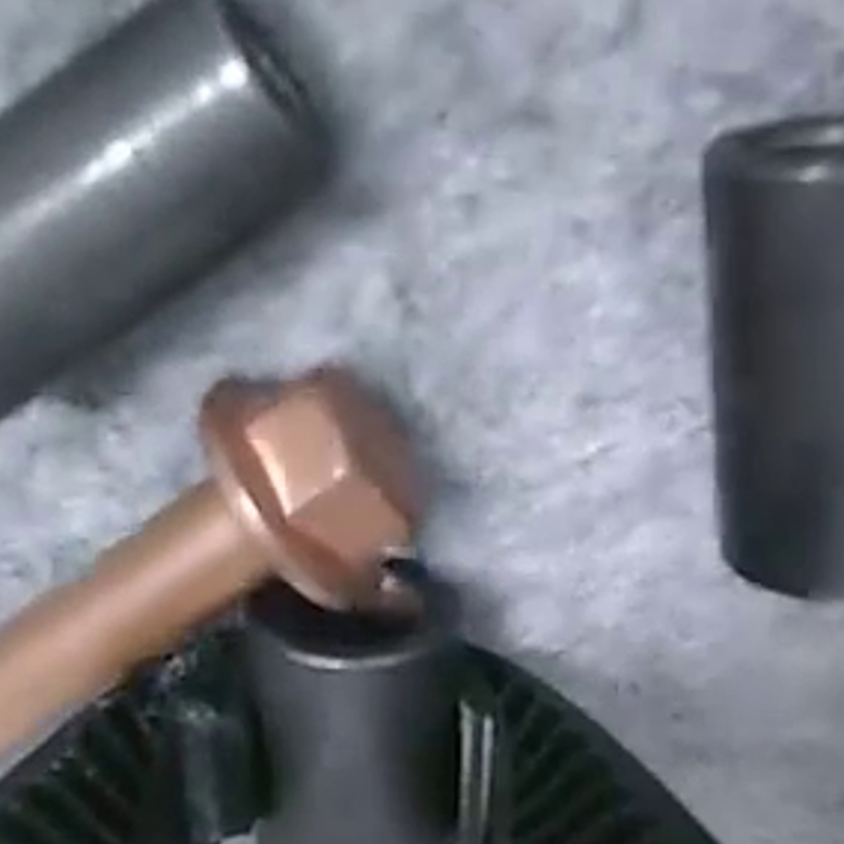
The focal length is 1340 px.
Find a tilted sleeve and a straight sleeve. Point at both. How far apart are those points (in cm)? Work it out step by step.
Tilted sleeve: pixel (69, 206), depth ≈ 8.9 cm
Straight sleeve: pixel (833, 358), depth ≈ 9.5 cm
Offset across the image ≈ 5.3 cm
Depth offset = 9.5 − 8.9 = 0.6 cm
Straight-line distance = √(offset across the image² + depth offset²) = √(5.3² + 0.6²) = 5.3 cm
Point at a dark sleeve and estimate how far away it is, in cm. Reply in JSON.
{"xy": [355, 836], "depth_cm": 10.6}
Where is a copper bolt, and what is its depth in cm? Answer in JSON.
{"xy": [69, 634], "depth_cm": 10.9}
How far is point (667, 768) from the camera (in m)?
0.129
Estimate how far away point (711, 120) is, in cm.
10.3
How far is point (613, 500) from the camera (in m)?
0.117
